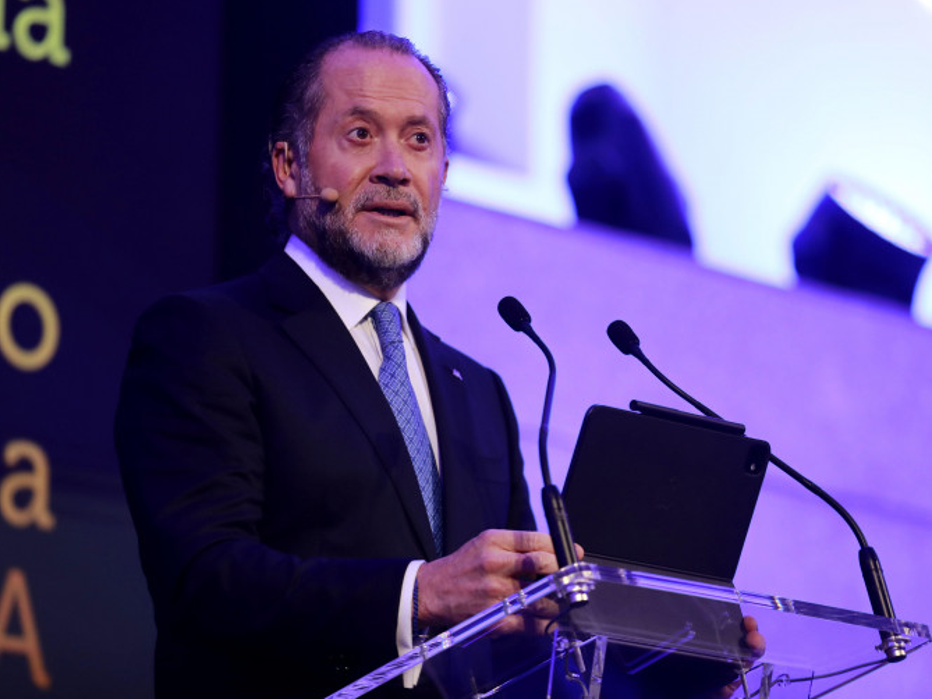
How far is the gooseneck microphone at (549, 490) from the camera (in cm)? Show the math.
Edges: (518, 300), (586, 603)
Real size across the view ≈ 26.1 cm
Size in pixels = √((586 − 518)² + (603 − 300)²) = 311 px
Focal length ≈ 7610 px
Depth = focal length × real size / size in pixels = 7610 × 26.1 / 311 = 638.7 cm
